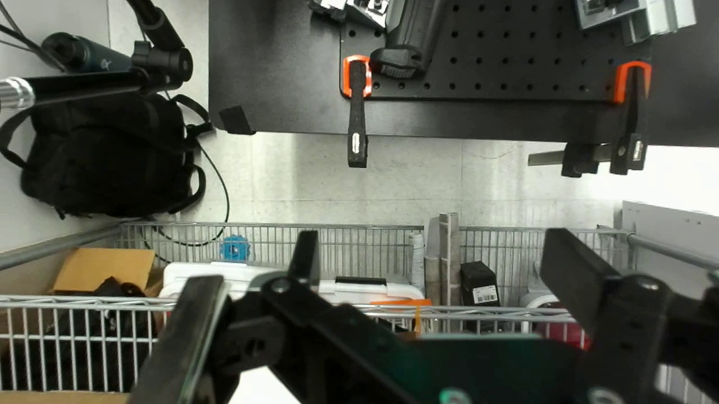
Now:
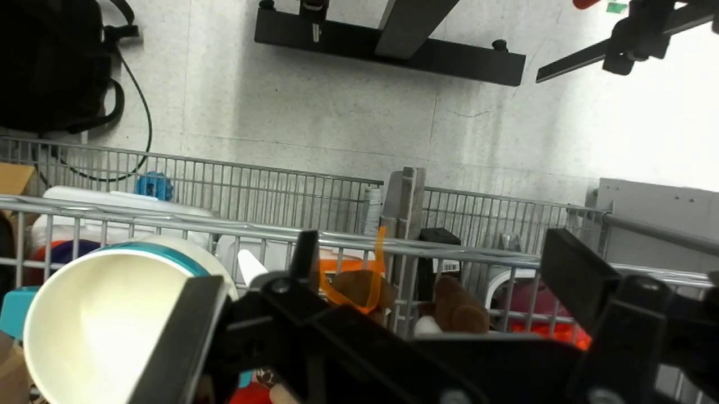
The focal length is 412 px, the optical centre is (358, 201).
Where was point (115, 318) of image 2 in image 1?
[256, 375]
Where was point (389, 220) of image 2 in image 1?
[432, 260]
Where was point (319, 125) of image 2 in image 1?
[364, 182]
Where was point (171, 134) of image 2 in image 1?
[244, 202]
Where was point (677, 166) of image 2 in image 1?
[700, 180]
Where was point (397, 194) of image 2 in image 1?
[436, 237]
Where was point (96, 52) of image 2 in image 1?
[182, 149]
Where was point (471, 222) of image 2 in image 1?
[505, 253]
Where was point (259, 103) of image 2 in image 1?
[312, 169]
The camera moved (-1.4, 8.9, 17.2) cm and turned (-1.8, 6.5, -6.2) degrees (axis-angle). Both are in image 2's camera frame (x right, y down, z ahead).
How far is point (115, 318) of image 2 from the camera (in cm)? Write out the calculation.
In image 1: (256, 375)
Lens distortion: small
Without the rotation = (256, 375) rotated by (1.8, -6.5, 6.2) degrees = (188, 351)
Shift in x = 188 - 115 = 73 px
Pixels from centre = 188 - 358 = -170 px
Depth = (focal length × move right - pixels from centre × move ahead) / shift = (412 × (-1.4) - (-170) × 17.2) / 73 = (-576.8 - (-2924)) / 73 = 2347.2 / 73 = 32.2 cm
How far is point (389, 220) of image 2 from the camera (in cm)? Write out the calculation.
In image 1: (432, 260)
Lens distortion: small
Without the rotation = (432, 260) rotated by (1.8, -6.5, 6.2) degrees = (378, 251)
Shift in y = 251 - 220 = 31 px
Pixels from centre = 251 - 201 = 50 px
Depth = (focal length × move down - pixels from centre × move ahead) / shift = (412 × 8.9 - 50 × 17.2) / 31 = (3666.8 - 860) / 31 = 2806.8 / 31 = 90.5 cm
